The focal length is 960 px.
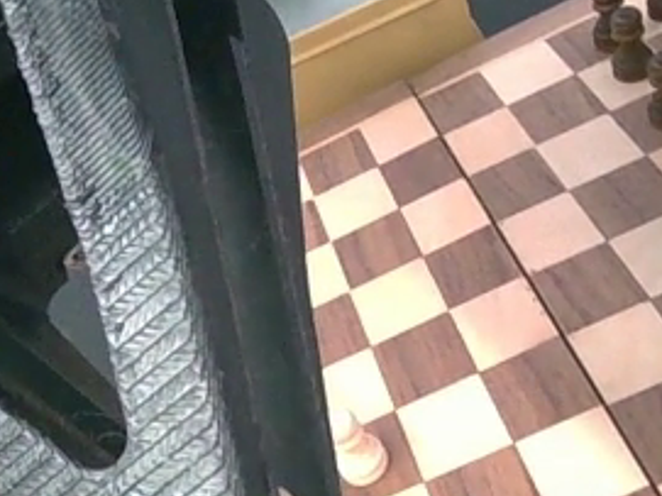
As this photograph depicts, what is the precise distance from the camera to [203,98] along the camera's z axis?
0.379 feet

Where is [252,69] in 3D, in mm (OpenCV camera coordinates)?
(-10, -21, 117)

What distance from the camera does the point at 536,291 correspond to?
329mm

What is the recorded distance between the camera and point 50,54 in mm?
84

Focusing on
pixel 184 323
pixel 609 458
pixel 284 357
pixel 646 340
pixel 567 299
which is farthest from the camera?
pixel 567 299

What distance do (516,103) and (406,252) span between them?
0.085 meters

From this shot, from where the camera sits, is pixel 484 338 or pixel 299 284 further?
pixel 484 338

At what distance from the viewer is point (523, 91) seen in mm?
405

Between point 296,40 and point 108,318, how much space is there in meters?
0.371

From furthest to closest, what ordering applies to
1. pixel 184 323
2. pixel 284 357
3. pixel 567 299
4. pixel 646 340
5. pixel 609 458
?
pixel 567 299 → pixel 646 340 → pixel 609 458 → pixel 284 357 → pixel 184 323

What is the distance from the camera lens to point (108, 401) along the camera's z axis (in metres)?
0.110

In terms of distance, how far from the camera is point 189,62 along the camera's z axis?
0.118 meters

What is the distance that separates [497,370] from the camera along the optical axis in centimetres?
31.1

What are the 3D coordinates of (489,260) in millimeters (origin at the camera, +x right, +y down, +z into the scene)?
(56, 5, 346)

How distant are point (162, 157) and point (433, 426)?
0.771 feet

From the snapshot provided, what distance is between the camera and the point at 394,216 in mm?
381

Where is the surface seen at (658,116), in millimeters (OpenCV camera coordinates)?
(117, -47, 359)

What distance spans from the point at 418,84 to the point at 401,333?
142 mm

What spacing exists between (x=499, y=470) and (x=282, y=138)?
19.4 cm

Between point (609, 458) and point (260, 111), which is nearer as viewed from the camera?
point (260, 111)

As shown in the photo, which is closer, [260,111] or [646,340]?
[260,111]

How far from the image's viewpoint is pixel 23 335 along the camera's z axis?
117mm

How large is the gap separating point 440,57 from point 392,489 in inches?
9.25
